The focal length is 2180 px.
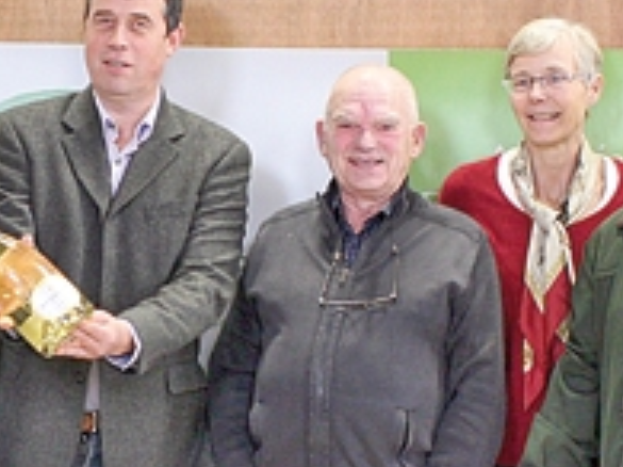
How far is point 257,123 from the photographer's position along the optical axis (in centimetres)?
388

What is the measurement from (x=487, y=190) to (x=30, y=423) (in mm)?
843

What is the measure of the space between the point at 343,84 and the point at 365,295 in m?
0.33

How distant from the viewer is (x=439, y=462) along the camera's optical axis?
132 inches

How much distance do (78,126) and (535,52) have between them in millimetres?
743

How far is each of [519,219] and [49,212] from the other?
76 cm

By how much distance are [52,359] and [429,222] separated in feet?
2.09

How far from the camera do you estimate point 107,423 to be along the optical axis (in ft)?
11.4

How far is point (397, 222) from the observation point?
11.3 ft

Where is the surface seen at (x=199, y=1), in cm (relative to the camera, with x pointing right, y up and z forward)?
(-20, 42, 395)

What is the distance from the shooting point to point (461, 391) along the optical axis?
3399mm

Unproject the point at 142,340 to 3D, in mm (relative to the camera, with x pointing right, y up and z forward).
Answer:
(-260, -165, 3351)

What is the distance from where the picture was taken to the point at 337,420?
11.0 feet

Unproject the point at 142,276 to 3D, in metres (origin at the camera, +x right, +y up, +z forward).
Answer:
(-0.27, -0.07, 3.49)

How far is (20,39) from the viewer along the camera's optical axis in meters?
3.98

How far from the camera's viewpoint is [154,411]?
3.49m

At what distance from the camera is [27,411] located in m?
3.47

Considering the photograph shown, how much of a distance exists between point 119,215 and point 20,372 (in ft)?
0.98
